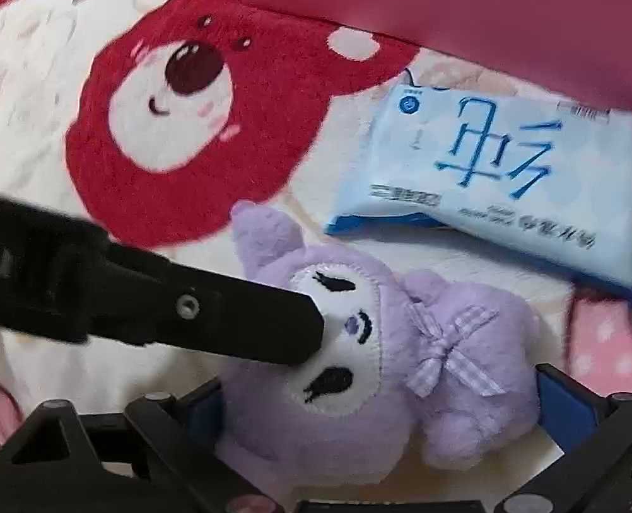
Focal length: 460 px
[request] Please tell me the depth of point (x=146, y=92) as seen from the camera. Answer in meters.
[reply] Somewhere near 0.270 m.
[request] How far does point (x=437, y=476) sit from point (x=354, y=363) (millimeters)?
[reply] ~56 mm
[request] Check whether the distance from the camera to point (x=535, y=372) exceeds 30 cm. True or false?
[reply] false
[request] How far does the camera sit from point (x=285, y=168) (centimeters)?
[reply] Roughly 21.2 cm from the viewpoint.
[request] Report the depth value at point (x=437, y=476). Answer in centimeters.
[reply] Around 13.3 cm.
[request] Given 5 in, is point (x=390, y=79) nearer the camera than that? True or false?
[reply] false
